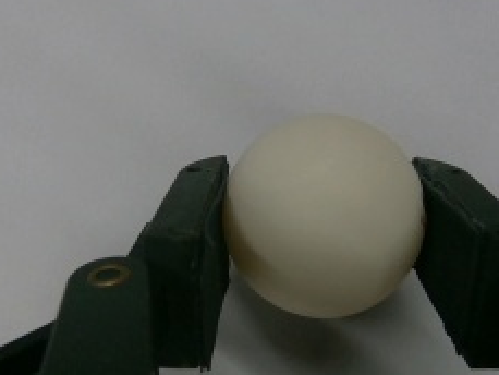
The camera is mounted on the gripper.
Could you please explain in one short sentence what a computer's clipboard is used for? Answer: It temporarily holds copied or cut content so that it can be pasted elsewhere.
teleop here, will the cream ball at pixel (321,212) fit between the pads at 8 centimetres open? Answer: Yes
How far into the scene is the cream ball at pixel (321,212), counting from the camera? No need to be exact. Answer: Approx. 7 centimetres
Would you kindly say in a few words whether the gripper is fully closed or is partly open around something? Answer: Partly open, around an object.
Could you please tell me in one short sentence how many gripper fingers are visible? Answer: There are two gripper fingers visible.
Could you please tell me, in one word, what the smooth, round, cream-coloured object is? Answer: Ball
